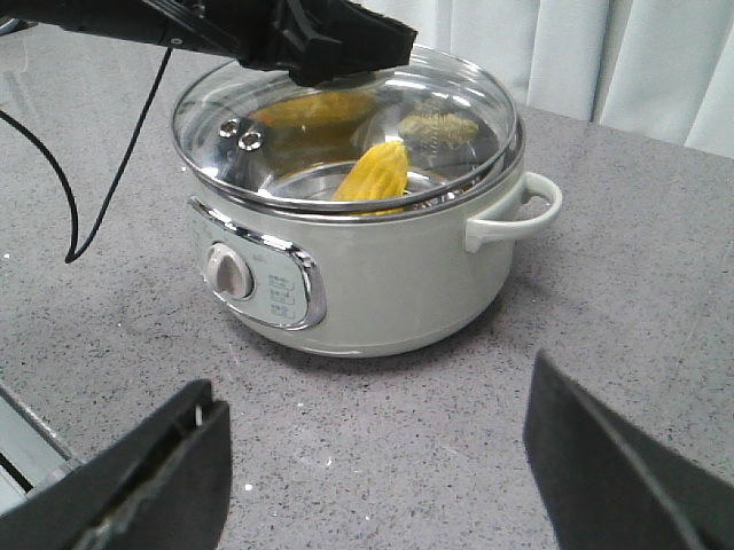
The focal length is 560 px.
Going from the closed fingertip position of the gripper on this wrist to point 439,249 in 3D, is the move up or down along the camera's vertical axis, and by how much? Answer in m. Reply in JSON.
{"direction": "up", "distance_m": 0.039}

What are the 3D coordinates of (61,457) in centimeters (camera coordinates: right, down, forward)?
(-19.2, 12.5, 36.3)

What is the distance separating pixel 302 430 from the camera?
36.9 centimetres

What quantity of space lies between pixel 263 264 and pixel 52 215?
0.34m

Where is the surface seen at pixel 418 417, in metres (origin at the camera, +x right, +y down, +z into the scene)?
(0.036, 0.103, 0.375)

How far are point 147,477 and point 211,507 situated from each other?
1.14 inches

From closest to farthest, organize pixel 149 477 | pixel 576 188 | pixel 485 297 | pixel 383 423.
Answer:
pixel 149 477, pixel 383 423, pixel 485 297, pixel 576 188

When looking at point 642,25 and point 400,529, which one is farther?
point 642,25

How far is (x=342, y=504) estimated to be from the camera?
33.0 centimetres

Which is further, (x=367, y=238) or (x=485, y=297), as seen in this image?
(x=485, y=297)

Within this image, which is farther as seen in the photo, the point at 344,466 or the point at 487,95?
the point at 487,95

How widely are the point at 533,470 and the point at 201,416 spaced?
2.53 inches

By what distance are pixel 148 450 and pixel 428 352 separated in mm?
344

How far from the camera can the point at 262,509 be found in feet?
1.08

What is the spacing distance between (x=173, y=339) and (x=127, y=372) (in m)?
0.04

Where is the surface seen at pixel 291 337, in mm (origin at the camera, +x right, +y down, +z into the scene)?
(-48, 51, 380)

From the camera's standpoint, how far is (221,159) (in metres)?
0.40

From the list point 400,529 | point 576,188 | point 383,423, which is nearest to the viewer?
point 400,529

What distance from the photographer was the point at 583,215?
54.8 cm

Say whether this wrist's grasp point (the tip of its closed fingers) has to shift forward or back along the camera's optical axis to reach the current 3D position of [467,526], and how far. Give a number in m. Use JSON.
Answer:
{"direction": "forward", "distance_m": 0.202}

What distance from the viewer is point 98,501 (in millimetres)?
72

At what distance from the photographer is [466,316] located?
1.289 ft

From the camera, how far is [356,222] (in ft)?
1.04

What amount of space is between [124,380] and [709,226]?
1.711 ft

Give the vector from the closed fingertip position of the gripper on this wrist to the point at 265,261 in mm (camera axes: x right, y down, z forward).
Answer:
(-62, -32, 224)

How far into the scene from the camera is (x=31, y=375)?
41.1cm

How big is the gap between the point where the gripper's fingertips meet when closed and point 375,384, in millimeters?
285
